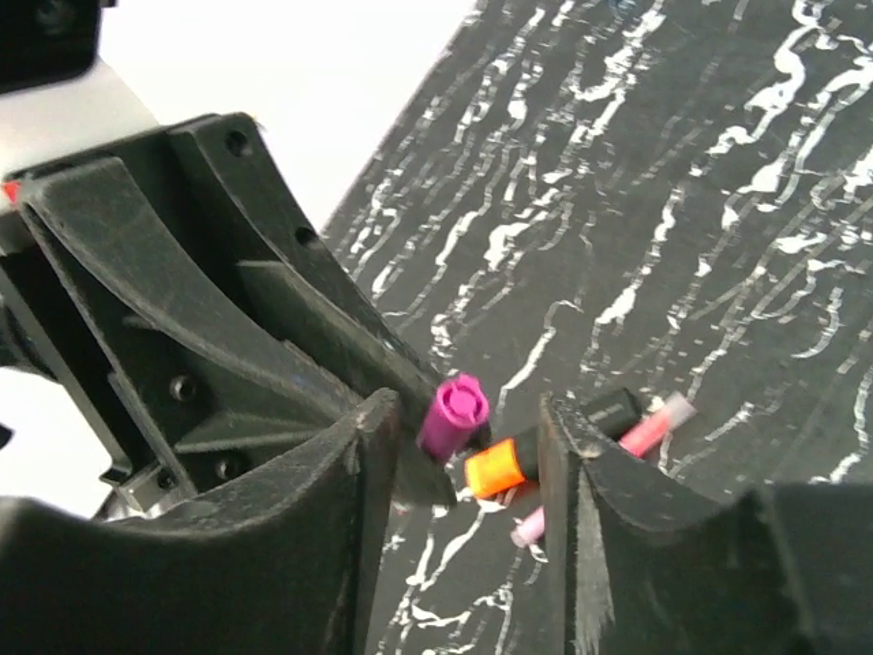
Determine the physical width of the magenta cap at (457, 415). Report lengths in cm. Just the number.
1.2

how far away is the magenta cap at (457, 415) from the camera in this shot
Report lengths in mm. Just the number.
142

